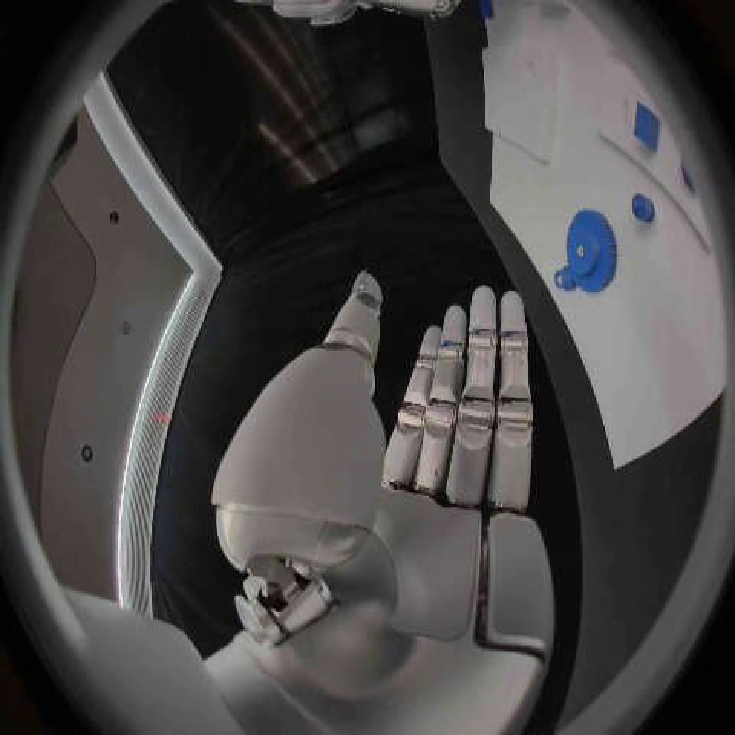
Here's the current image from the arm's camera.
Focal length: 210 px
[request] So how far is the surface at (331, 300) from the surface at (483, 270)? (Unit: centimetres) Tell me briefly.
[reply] Around 70.2 centimeters, point to point.
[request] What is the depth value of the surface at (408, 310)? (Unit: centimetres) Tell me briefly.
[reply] About 82.3 centimeters from the camera.
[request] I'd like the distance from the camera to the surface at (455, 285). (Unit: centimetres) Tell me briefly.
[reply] 80.2 centimeters, roughly.
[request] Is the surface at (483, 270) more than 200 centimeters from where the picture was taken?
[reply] No
